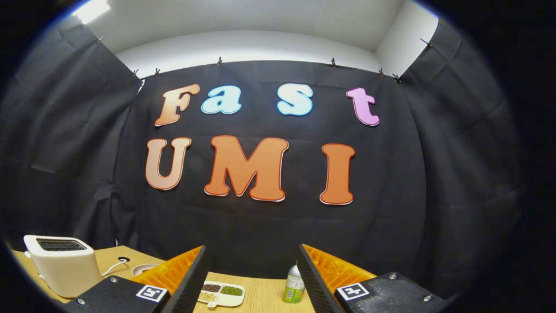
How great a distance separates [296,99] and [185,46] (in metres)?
1.329

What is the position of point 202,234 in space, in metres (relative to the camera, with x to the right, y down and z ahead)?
(-0.338, 0.405, 0.713)

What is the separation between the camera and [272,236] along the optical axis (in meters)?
0.704

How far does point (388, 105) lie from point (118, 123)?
1.768 meters

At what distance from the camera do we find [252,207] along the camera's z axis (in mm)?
750

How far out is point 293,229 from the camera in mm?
713

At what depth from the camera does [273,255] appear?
673 millimetres

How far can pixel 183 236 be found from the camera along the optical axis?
713mm

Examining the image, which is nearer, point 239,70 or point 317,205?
point 317,205

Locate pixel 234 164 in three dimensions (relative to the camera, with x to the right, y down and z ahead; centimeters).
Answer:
(-19.5, 3.8, 82.0)

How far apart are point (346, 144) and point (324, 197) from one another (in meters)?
0.309

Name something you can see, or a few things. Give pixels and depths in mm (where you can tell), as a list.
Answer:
- cream toaster (62, 263)
- white cable (115, 265)
- small white divided dish (222, 294): 371 mm
- small green-and-white bottle (293, 285): 370 mm

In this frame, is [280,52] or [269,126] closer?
[269,126]

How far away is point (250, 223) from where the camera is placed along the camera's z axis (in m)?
0.726

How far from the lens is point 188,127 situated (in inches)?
36.17

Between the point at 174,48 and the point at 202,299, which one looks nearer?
the point at 202,299

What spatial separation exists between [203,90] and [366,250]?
134.9 cm

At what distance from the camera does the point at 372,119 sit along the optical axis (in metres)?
0.912
